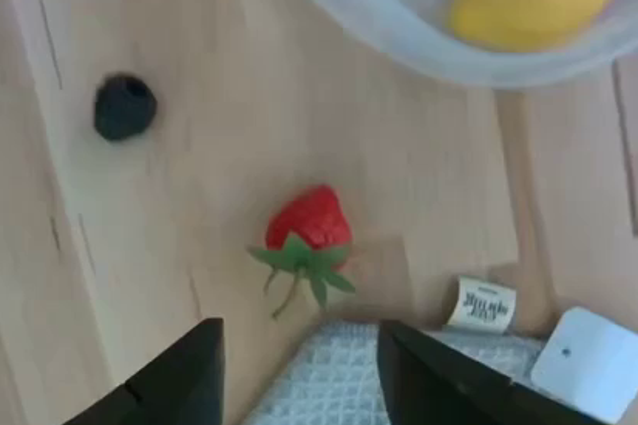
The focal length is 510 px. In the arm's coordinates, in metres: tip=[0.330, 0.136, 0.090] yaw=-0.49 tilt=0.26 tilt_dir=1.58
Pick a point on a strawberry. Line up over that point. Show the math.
Strawberry: at (308, 232)
Where the gripper would land: (324, 270)
Gap right in the picture ~ -0.006 m
Gap up in the picture ~ 0.015 m
Picture right, in the arm's axes = (cos(yaw), sin(yaw)) = (cos(-0.49), sin(-0.49)) = (0.882, -0.471)
Picture up, in the arm's axes = (-sin(yaw), cos(yaw)) = (0.471, 0.882)
Move = gap right * picture right + gap up * picture up = -0.006 * (0.882, -0.471) + 0.015 * (0.471, 0.882) = (0.002, 0.016) m
Target = tip + move = (0.330, 0.136) + (0.002, 0.016) = (0.332, 0.152) m
Distance to move = sqrt(0.002**2 + 0.016**2) = 0.016 m
Lined up already (within 0.02 m)? 0.016 < 0.02, so yes
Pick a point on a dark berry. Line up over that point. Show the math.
Dark berry: at (125, 104)
Where the gripper would land: (324, 270)
Gap right in the picture ~ -0.075 m
Gap up in the picture ~ 0.064 m
Picture right, in the arm's axes = (cos(yaw), sin(yaw)) = (cos(-0.49), sin(-0.49)) = (0.882, -0.471)
Picture up, in the arm's axes = (-sin(yaw), cos(yaw)) = (0.471, 0.882)
Move = gap right * picture right + gap up * picture up = -0.075 * (0.882, -0.471) + 0.064 * (0.471, 0.882) = (-0.036, 0.092) m
Target = tip + move = (0.330, 0.136) + (-0.036, 0.092) = (0.294, 0.228) m
Distance to move = sqrt((-0.036)**2 + 0.092**2) = 0.099 m
Lined up already (within 0.02 m)? 0.099 >= 0.02, so no
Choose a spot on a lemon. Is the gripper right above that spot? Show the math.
Lemon: at (513, 14)
Where the gripper would land: (324, 270)
Gap right in the picture ~ 0.060 m
Gap up in the picture ~ 0.087 m
Picture right, in the arm's axes = (cos(yaw), sin(yaw)) = (cos(-0.49), sin(-0.49)) = (0.882, -0.471)
Picture up, in the arm's axes = (-sin(yaw), cos(yaw)) = (0.471, 0.882)
Move = gap right * picture right + gap up * picture up = 0.060 * (0.882, -0.471) + 0.087 * (0.471, 0.882) = (0.094, 0.048) m
Target = tip + move = (0.330, 0.136) + (0.094, 0.048) = (0.424, 0.184) m
Distance to move = sqrt(0.094**2 + 0.048**2) = 0.106 m
Lined up (within 0.02 m)? 0.106 >= 0.02, so no
